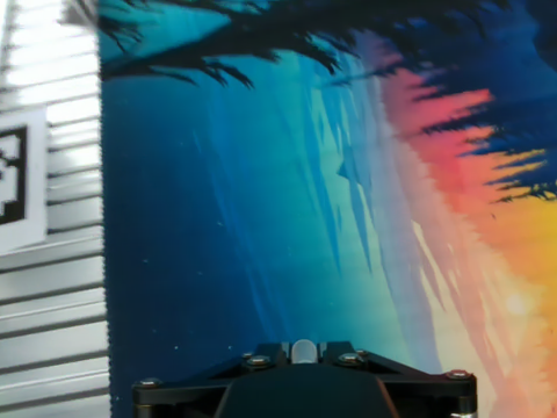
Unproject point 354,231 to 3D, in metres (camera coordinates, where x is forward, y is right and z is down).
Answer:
(0.601, 0.088, 0.026)

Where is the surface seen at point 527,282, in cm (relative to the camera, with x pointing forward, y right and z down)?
(54.4, 26.4, 7.8)

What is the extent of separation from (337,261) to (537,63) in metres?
0.368

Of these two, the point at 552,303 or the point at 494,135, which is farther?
the point at 494,135

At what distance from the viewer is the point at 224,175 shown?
2.169 ft

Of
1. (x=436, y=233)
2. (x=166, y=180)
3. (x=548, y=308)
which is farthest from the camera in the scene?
(x=166, y=180)

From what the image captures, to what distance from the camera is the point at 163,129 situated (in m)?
0.706

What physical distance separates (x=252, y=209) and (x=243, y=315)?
129 millimetres

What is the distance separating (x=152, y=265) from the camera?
624 millimetres

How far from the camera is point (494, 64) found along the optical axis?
0.667 metres

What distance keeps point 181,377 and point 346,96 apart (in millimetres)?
397

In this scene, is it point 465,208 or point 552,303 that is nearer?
point 552,303

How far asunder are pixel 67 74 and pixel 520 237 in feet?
2.116

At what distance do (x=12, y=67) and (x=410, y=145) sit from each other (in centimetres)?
58.9

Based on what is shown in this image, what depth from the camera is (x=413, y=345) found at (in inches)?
21.18

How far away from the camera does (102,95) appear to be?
0.748 m

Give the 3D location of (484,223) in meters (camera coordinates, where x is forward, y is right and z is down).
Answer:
(0.580, 0.232, 0.016)

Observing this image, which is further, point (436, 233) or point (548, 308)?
point (436, 233)

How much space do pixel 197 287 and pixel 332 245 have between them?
0.161m

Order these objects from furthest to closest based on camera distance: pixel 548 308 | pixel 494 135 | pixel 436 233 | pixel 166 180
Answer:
pixel 166 180
pixel 494 135
pixel 436 233
pixel 548 308

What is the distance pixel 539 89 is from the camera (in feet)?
2.102

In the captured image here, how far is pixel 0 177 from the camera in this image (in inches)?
28.13

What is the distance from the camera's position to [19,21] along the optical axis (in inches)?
33.08
